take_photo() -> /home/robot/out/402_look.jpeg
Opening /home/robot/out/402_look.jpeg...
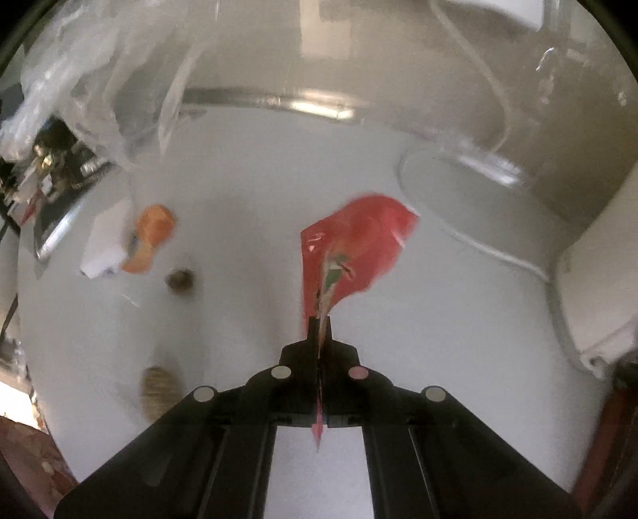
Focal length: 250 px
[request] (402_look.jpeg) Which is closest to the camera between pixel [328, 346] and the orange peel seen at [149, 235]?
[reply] Pixel [328, 346]
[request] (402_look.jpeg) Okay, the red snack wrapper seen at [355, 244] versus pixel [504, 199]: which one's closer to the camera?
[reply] The red snack wrapper seen at [355, 244]
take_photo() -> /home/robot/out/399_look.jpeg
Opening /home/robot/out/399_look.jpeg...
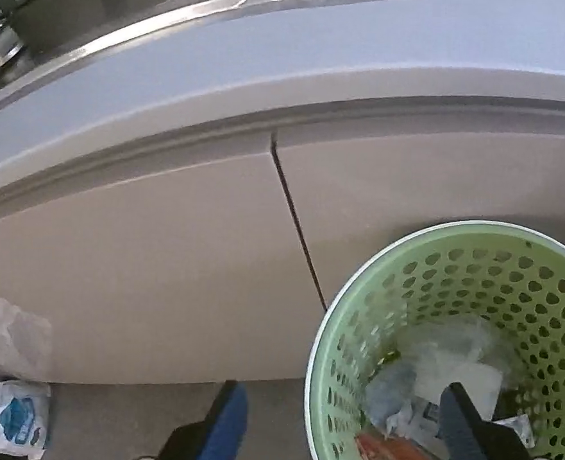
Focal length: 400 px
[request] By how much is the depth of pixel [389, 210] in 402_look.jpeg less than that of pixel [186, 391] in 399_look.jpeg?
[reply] 830 millimeters
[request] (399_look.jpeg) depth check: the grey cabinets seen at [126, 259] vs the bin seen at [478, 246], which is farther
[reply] The grey cabinets
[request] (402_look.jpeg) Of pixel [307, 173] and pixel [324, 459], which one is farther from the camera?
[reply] Pixel [307, 173]
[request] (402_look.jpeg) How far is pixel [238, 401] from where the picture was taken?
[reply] ~64 millimeters
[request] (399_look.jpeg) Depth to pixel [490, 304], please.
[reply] ~349 millimeters
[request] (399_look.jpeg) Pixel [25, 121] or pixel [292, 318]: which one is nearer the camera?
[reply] Pixel [25, 121]
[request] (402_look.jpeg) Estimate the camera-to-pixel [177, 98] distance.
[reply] ~461 millimeters
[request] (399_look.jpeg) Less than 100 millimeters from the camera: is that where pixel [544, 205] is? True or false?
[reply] False
